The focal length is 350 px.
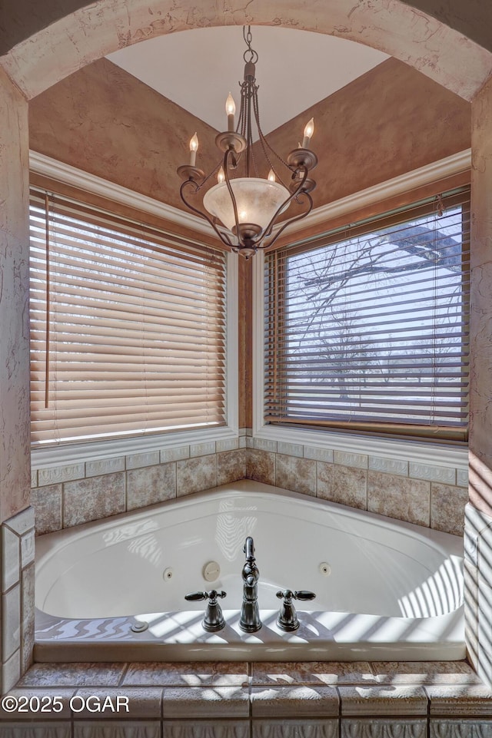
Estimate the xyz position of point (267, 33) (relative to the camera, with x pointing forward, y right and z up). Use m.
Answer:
(1.56, 0.10, 1.51)

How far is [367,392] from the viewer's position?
1.74 meters

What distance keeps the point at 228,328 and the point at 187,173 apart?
1.16 metres

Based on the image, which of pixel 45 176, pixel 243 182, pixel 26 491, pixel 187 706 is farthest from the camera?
pixel 45 176

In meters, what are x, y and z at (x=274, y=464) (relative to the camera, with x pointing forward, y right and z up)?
(2.13, 0.17, -0.59)

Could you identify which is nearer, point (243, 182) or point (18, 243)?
point (18, 243)

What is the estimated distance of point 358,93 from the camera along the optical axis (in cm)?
179

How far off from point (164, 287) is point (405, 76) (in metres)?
1.53

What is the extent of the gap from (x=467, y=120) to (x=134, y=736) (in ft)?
7.29

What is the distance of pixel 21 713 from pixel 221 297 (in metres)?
1.94

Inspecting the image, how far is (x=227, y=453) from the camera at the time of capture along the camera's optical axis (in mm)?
2180

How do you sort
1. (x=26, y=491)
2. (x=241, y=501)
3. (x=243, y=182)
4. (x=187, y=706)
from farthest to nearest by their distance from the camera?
(x=241, y=501) > (x=243, y=182) > (x=26, y=491) > (x=187, y=706)

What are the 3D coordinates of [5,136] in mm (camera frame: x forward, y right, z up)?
(792, -548, 531)

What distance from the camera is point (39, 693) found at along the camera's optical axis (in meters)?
0.76

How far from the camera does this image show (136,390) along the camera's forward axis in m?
1.78

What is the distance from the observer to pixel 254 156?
7.32 feet

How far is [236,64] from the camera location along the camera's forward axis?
173cm

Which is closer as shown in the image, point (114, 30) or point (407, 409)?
point (114, 30)

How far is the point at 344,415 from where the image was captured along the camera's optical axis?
6.06ft

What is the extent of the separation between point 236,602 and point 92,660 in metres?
1.09

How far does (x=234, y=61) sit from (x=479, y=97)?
53.7 inches

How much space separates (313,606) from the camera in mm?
1680

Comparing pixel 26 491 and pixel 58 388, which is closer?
pixel 26 491
